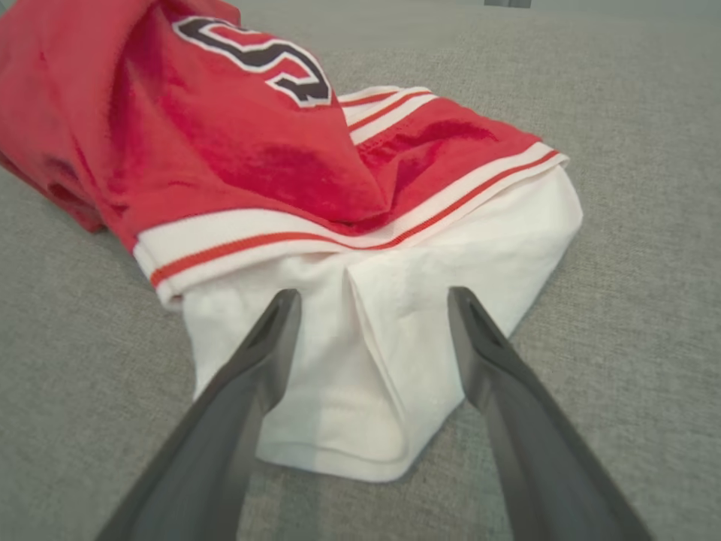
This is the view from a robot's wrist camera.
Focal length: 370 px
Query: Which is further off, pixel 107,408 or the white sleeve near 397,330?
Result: Pixel 107,408.
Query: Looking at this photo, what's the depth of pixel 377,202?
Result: 132 millimeters.
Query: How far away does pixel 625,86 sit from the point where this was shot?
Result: 202 millimeters.
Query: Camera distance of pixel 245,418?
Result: 70 millimeters.
